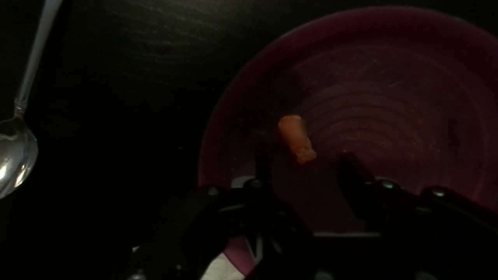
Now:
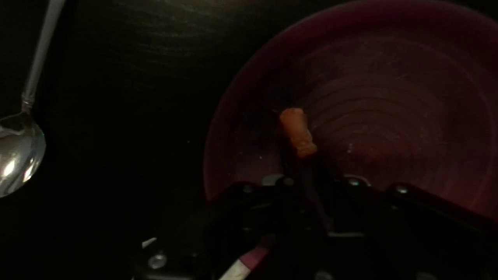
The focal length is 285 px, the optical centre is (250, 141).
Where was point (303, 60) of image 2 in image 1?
[293, 69]
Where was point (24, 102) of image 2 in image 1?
[17, 107]
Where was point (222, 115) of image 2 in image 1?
[214, 122]
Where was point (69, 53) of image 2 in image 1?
[62, 60]
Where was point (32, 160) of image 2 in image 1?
[23, 166]
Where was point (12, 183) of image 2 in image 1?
[4, 188]
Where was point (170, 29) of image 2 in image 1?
[162, 37]
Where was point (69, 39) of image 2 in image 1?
[62, 46]
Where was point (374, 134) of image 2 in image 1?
[363, 142]
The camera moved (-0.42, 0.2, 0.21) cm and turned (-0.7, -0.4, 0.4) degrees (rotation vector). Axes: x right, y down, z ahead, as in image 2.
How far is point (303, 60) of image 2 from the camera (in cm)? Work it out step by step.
Match in image 1: (293, 69)
Lens distortion: small
Without the rotation = (293, 69) rotated by (0.7, 0.4, -0.4) degrees = (295, 65)
Parallax in x = 295 - 303 = -8 px, too small to triangulate
Depth ≈ 15.8 cm
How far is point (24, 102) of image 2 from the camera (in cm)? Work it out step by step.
Match in image 1: (17, 107)
Lens distortion: small
Without the rotation = (17, 107) rotated by (0.7, 0.4, -0.4) degrees = (20, 105)
Parallax in x = 20 - 24 = -4 px, too small to triangulate
Depth ≈ 17.3 cm
